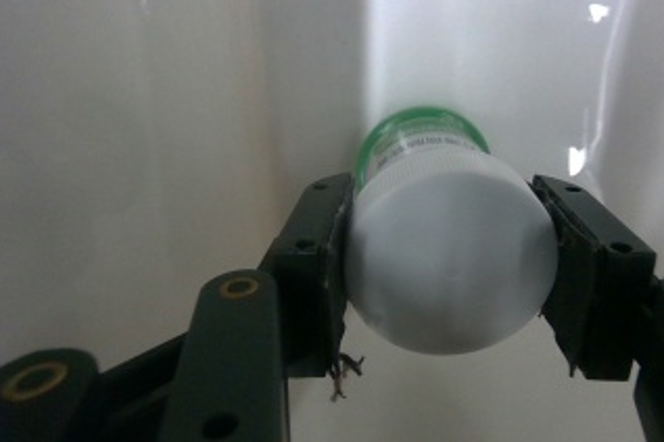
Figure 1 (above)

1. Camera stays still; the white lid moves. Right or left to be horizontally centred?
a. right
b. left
b
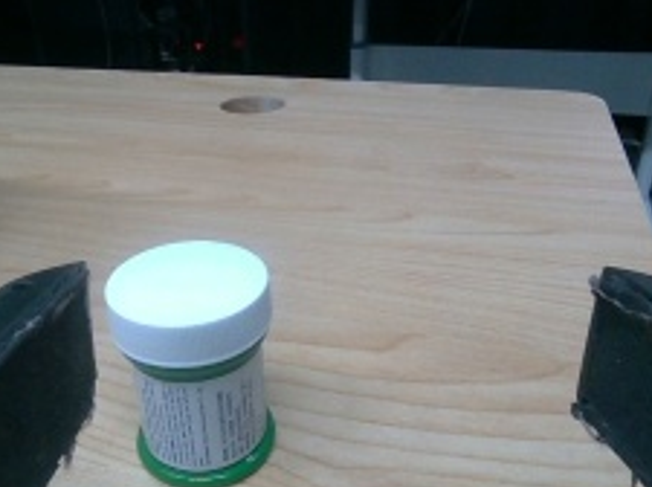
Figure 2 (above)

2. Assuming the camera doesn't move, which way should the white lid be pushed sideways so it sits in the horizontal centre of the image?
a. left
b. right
b
